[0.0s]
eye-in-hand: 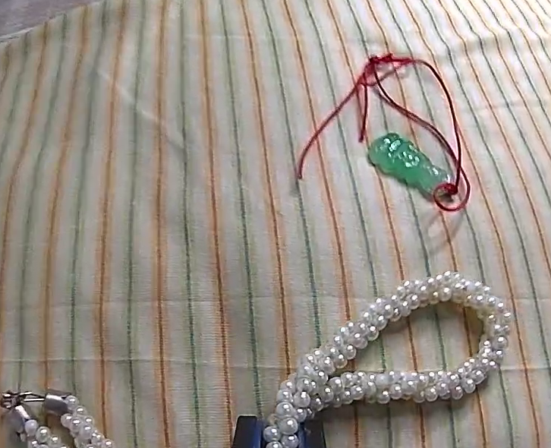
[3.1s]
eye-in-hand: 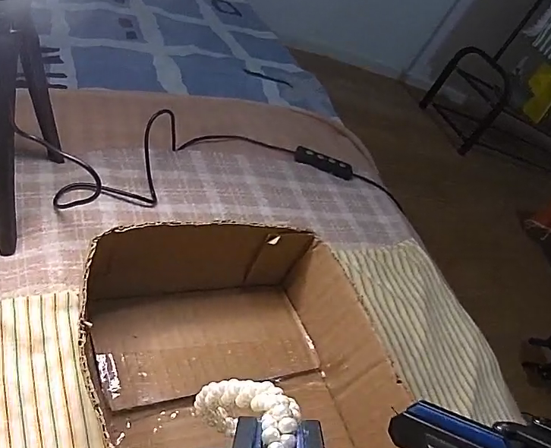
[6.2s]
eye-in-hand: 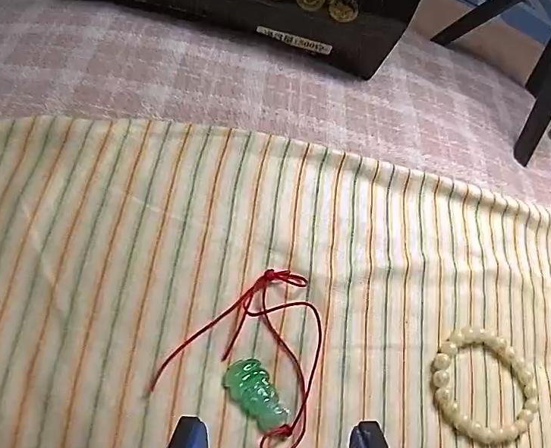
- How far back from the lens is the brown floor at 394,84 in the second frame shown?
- Looks like 78.1 inches.
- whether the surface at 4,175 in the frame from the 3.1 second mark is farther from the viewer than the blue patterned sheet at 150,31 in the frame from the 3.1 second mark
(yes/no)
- No.
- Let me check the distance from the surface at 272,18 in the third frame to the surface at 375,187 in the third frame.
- The distance is about 4.6 inches.
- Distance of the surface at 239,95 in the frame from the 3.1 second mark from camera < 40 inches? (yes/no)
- Yes.
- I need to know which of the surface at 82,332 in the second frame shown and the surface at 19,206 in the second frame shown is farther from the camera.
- The surface at 19,206 in the second frame shown is further away.
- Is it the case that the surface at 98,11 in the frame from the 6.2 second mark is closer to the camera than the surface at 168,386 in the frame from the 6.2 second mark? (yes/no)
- No.
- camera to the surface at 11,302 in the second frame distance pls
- The camera is 10.1 inches from the surface at 11,302 in the second frame.
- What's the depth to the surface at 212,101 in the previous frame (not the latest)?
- Depth: 21.0 inches.
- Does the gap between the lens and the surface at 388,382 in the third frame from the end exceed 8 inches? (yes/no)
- No.
